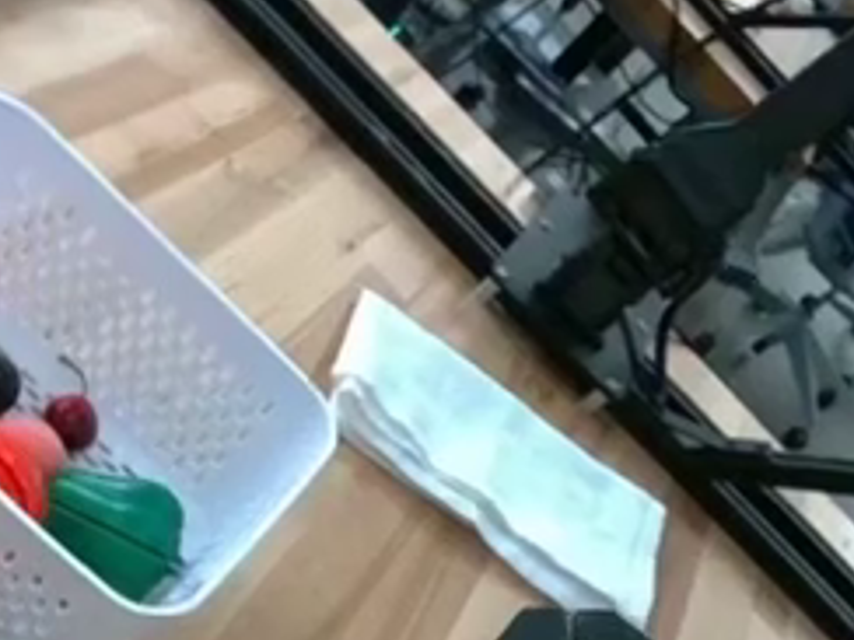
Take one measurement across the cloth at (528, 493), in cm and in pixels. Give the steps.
True size ≈ 23.2 cm
Edges: (341, 354), (653, 586)
Size in pixels = √((653 − 341)² + (586 − 354)²) = 389 px
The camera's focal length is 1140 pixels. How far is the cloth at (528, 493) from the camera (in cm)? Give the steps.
Distance = focal length × true size ÷ size in pixels = 1140 × 23.2 ÷ 389 = 68.0 cm
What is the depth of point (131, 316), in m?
0.464
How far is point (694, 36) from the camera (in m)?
1.688
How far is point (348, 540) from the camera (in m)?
0.552
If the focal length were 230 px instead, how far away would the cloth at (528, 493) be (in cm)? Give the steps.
Distance = focal length × true size ÷ size in pixels = 230 × 23.2 ÷ 389 = 13.7 cm
